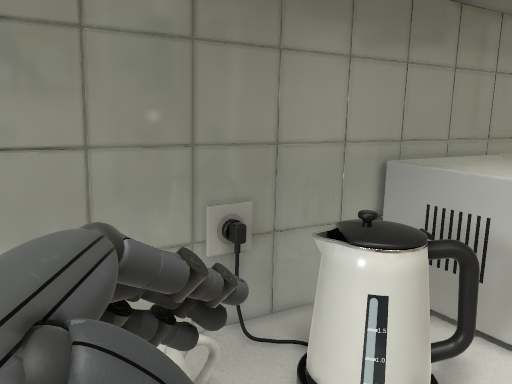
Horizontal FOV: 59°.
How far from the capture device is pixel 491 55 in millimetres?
1033

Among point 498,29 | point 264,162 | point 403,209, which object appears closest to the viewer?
point 264,162

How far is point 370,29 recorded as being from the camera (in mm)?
827

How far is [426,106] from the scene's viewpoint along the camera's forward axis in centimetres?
94.4

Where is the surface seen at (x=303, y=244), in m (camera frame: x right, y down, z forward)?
(0.087, 0.096, 0.827)

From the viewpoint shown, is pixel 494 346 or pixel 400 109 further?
pixel 400 109

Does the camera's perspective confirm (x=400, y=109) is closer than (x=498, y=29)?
Yes

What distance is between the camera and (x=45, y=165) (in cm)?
57.6

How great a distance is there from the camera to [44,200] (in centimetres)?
58.2

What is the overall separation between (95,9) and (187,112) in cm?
17.9

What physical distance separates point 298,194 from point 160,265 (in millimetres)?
677

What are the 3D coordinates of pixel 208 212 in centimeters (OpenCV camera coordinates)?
(-7.4, 3.2, 70.7)

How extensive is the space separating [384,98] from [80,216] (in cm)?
59.1

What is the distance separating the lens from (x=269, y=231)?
0.782 meters

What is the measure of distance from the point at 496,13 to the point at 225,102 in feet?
2.357

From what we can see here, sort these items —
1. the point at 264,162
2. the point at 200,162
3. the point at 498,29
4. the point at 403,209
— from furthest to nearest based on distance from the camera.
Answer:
the point at 498,29 → the point at 403,209 → the point at 264,162 → the point at 200,162

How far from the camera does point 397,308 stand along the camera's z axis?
1.666ft

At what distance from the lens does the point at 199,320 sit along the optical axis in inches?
7.03

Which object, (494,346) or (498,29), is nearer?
(494,346)

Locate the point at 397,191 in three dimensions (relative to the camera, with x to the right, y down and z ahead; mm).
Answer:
(269, -1, 864)

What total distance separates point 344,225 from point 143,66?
1.129 ft

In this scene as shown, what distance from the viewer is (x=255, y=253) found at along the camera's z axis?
0.773 metres

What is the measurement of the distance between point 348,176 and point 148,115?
40.2cm
